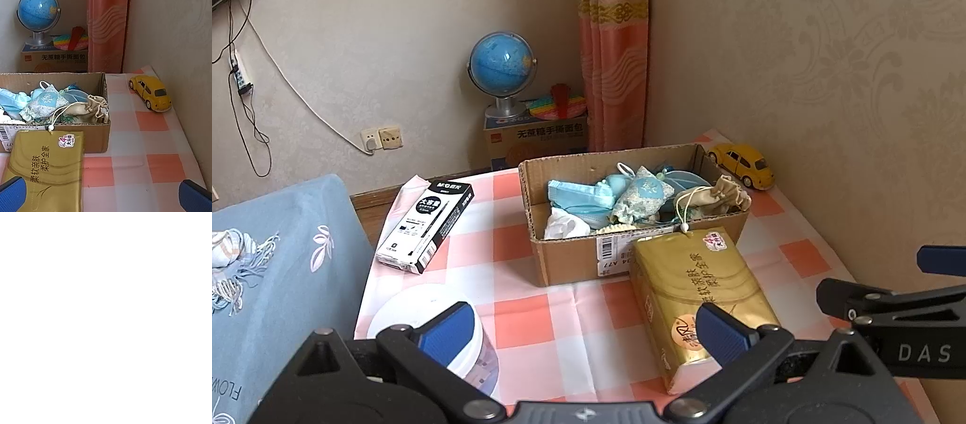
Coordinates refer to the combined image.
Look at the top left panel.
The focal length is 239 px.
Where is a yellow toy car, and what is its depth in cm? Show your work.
Pixel: (150, 92)
Opposite edges: (142, 100), (162, 82)
Size in pixels = sqrt((162 - 142)^2 + (100 - 82)^2) = 27 px
True size ≈ 5.3 cm
Distance from the camera = focal length * true size / size in pixels = 239 * 5.3 / 27 = 46.9 cm
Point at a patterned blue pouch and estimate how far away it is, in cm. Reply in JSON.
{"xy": [42, 106], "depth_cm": 35.9}
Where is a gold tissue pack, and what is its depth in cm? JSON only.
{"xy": [47, 174], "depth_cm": 26.5}
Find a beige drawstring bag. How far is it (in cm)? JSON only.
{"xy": [94, 108], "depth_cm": 33.1}
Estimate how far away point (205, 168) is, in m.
0.345
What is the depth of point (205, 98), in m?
0.349
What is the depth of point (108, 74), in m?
0.556
